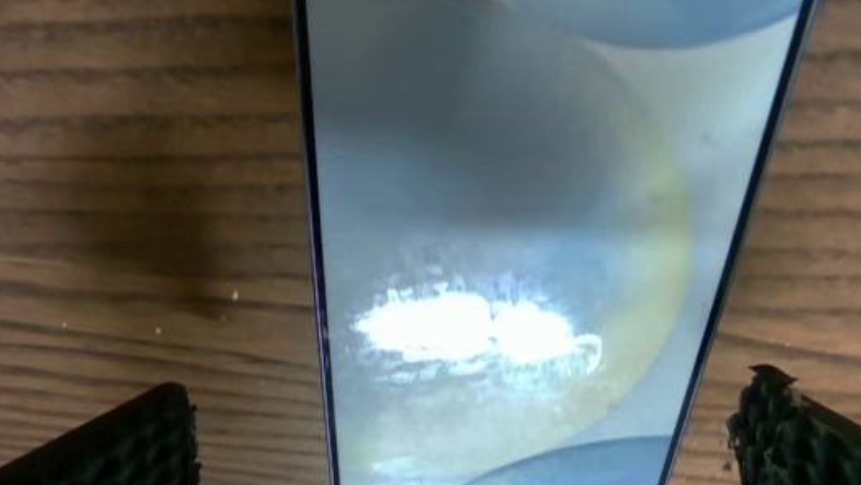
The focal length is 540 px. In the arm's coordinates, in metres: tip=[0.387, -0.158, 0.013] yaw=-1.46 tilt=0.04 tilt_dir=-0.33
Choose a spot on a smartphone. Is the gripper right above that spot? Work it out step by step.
Smartphone: at (549, 66)
Where the gripper would land: (444, 368)
Error right in the picture: about 0.016 m
Error up in the picture: about 0.059 m
Picture right, in the arm's axes = (cos(yaw), sin(yaw)) = (cos(-1.46), sin(-1.46)) = (0.111, -0.994)
Picture up, in the arm's axes = (-sin(yaw), cos(yaw)) = (0.994, 0.111)
Move = error right * picture right + error up * picture up = 0.016 * (0.111, -0.994) + 0.059 * (0.994, 0.111) = (0.060, -0.009) m
Target = tip + move = (0.387, -0.158) + (0.060, -0.009) = (0.447, -0.167) m
Length of the move = sqrt(0.060^2 + (-0.009)^2) = 0.061 m
Lined up (within 0.02 m)? 0.061 >= 0.02, so no
